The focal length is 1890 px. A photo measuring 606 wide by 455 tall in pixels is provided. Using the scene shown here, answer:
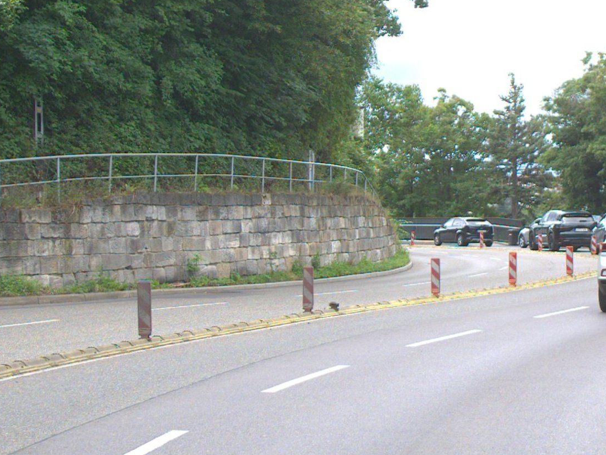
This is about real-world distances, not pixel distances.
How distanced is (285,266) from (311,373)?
988 inches

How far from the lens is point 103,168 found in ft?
127

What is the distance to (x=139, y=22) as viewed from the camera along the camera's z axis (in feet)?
127

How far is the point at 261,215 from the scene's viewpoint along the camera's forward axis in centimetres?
4195

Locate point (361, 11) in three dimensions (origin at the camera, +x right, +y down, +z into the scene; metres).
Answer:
(1.38, -5.00, 44.16)

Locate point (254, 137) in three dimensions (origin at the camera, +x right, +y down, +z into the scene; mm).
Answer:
(-1185, -2163, 45904)

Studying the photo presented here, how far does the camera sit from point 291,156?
163ft

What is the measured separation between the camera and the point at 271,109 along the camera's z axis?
46.4m

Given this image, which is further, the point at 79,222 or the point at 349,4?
the point at 349,4

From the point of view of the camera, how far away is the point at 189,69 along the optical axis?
41.7m

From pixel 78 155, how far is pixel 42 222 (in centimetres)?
498

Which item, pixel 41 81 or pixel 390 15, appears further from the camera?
pixel 390 15

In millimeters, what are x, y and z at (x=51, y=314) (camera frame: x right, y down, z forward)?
(-3739, 1278, 28152)

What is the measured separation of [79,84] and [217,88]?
19.6 feet

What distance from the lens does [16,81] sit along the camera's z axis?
3574 centimetres

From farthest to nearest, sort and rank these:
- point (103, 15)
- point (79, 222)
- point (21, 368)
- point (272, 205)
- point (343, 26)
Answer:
point (343, 26) > point (272, 205) > point (103, 15) > point (79, 222) > point (21, 368)

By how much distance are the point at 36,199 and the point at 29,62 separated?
10.8 feet

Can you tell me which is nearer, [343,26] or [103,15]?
[103,15]

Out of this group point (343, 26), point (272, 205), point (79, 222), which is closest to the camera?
point (79, 222)

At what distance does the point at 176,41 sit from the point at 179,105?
1490 millimetres

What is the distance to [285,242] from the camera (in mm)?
43193

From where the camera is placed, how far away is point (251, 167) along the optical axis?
4594 centimetres

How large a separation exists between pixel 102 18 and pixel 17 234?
25.4 feet
